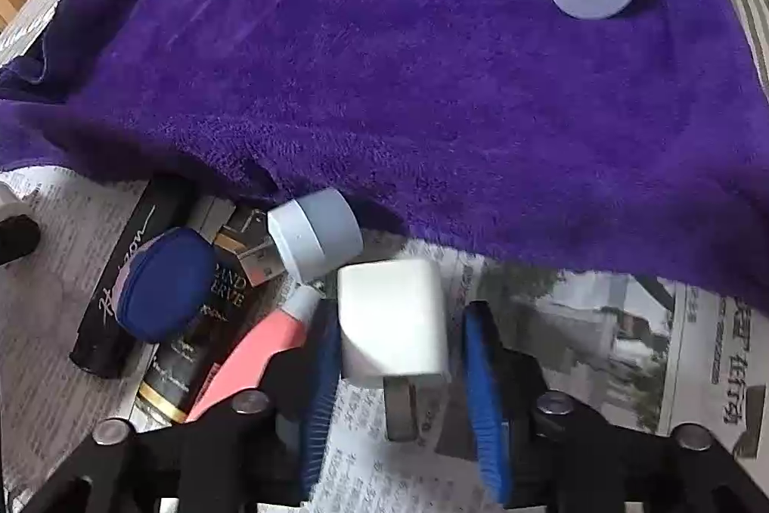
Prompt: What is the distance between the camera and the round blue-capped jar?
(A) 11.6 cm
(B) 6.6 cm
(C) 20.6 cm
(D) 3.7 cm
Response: A

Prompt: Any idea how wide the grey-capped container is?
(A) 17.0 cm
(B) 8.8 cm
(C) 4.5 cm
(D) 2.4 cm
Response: D

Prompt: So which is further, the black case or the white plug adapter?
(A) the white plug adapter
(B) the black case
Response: B

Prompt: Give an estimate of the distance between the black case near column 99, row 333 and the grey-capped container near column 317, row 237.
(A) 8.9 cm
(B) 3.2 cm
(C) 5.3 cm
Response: A

